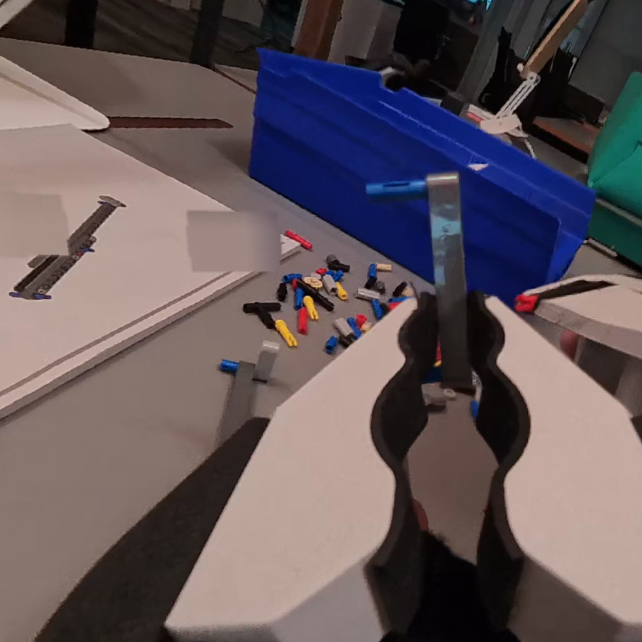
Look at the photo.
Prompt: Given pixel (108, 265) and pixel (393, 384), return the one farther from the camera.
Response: pixel (108, 265)

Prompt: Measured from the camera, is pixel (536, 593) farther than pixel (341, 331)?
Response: no

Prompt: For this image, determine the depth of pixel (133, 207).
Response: 41.1 centimeters

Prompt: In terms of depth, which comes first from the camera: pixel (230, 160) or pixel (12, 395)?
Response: pixel (12, 395)

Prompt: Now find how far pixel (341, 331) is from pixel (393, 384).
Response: 25.5 centimeters

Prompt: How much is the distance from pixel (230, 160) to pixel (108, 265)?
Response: 24.9 centimeters

